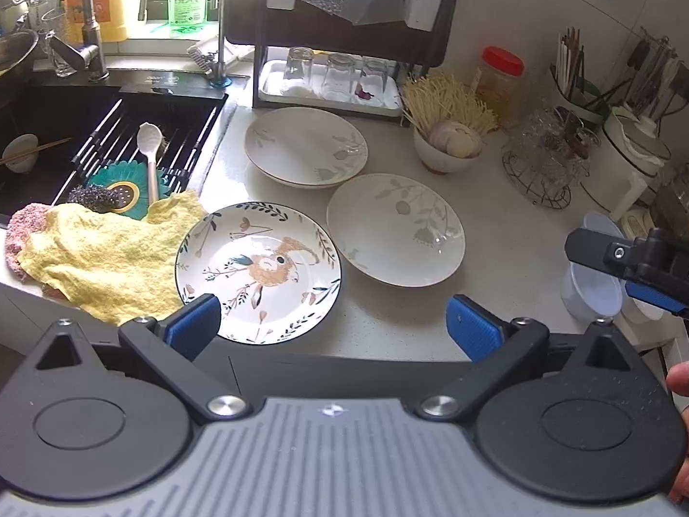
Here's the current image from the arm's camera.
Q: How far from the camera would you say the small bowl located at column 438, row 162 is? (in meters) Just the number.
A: 0.545
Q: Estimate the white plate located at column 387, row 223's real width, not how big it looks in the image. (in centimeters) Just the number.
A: 18.4
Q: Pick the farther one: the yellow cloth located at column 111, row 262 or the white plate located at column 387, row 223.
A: white plate
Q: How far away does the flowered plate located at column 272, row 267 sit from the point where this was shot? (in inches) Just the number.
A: 16.4
